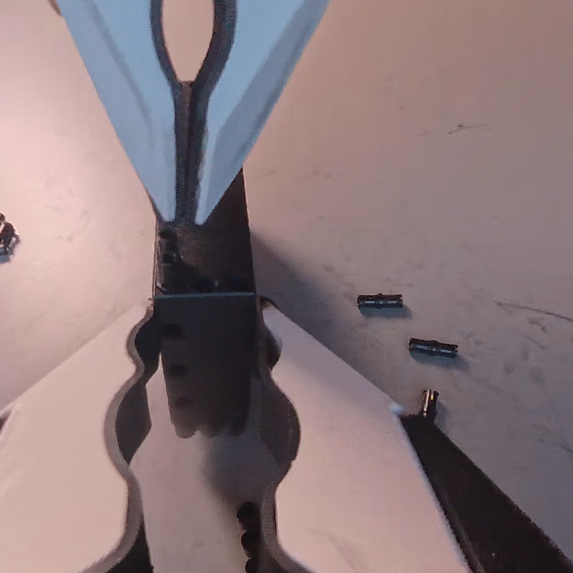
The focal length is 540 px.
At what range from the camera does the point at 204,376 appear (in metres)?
0.143

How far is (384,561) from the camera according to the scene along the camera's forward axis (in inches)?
2.69

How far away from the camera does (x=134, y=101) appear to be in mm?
103

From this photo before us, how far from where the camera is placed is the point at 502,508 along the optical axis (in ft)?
0.260

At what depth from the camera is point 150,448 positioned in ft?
0.573

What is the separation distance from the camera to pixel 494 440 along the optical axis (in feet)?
0.602

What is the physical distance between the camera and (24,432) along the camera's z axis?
0.083m

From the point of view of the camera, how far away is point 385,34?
30.7cm
